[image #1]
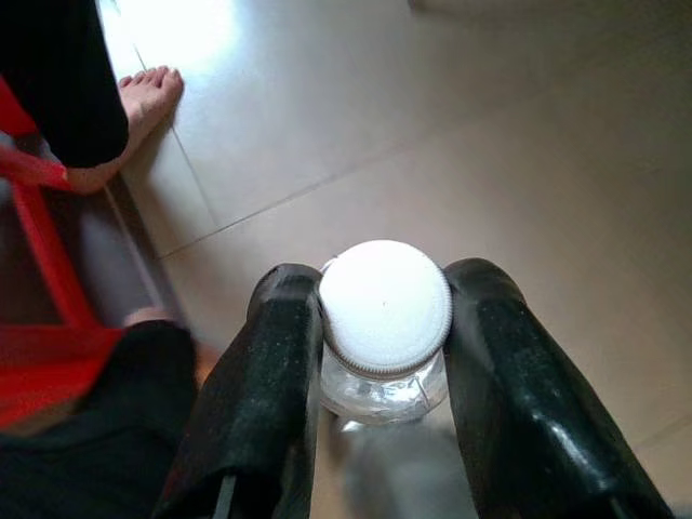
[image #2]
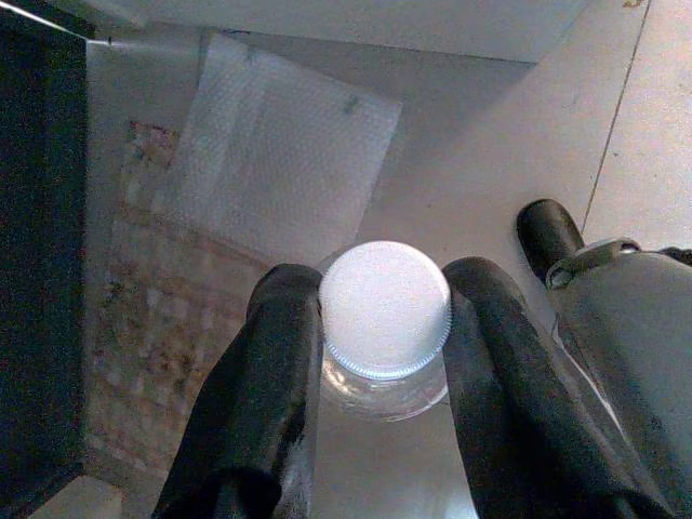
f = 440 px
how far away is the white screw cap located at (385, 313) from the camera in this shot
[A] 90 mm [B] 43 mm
[A] 90 mm
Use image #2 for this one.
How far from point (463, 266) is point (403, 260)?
13 mm
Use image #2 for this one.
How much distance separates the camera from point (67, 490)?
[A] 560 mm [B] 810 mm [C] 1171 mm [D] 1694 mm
[B] 810 mm
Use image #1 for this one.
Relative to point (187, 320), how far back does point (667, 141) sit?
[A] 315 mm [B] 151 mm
[B] 151 mm
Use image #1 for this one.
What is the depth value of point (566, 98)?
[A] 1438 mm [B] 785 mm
[B] 785 mm
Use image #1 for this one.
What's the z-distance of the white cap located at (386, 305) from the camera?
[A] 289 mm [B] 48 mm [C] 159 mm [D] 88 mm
[D] 88 mm
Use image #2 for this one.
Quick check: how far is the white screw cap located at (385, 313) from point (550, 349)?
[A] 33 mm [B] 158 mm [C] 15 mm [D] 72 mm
[A] 33 mm
